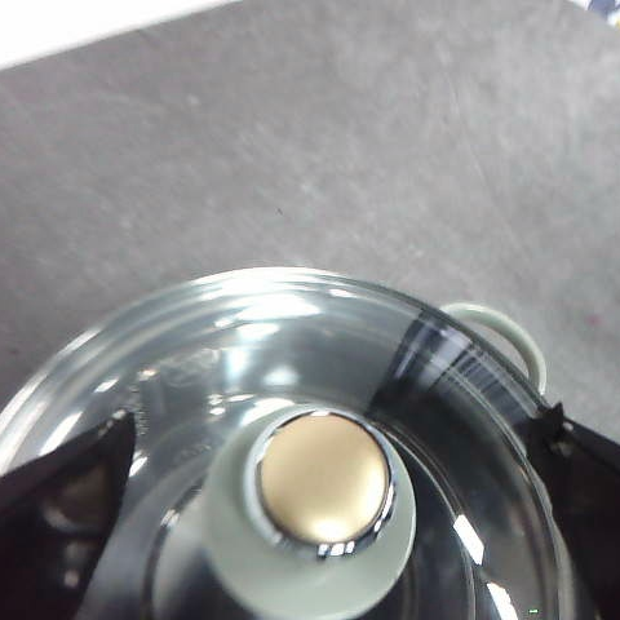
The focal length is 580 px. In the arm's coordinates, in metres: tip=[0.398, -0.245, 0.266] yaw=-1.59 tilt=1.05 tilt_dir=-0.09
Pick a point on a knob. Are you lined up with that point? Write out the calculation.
Knob: pixel (323, 485)
Spot straight below the gripper: (310, 520)
Error right in the picture: about 0.004 m
Error up in the picture: about 0.010 m
Picture right, in the arm's axes = (cos(yaw), sin(yaw)) = (cos(-1.59), sin(-1.59)) = (-0.019, -1.000)
Picture up, in the arm's axes = (-sin(yaw), cos(yaw)) = (1.000, -0.019)
Move = error right * picture right + error up * picture up = 0.004 * (-0.019, -1.000) + 0.010 * (1.000, -0.019) = (0.010, -0.004) m
New position = tip + move = (0.398, -0.245) + (0.010, -0.004) = (0.408, -0.249) m
Distance to move = sqrt(0.010^2 + (-0.004)^2) = 0.011 m
Lined up (within 0.02 m)? 0.011 < 0.02, so yes
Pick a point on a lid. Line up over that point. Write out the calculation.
Lid: pixel (249, 336)
Spot straight below the gripper: (310, 520)
Error right in the picture: about -0.028 m
Error up in the picture: about 0.116 m
Picture right, in the arm's axes = (cos(yaw), sin(yaw)) = (cos(-1.59), sin(-1.59)) = (-0.019, -1.000)
Picture up, in the arm's axes = (-sin(yaw), cos(yaw)) = (1.000, -0.019)
Move = error right * picture right + error up * picture up = -0.028 * (-0.019, -1.000) + 0.116 * (1.000, -0.019) = (0.117, 0.026) m
New position = tip + move = (0.398, -0.245) + (0.117, 0.026) = (0.515, -0.219) m
Distance to move = sqrt(0.117^2 + 0.026^2) = 0.120 m
Already lined up (within 0.02 m)? 0.120 >= 0.02, so no
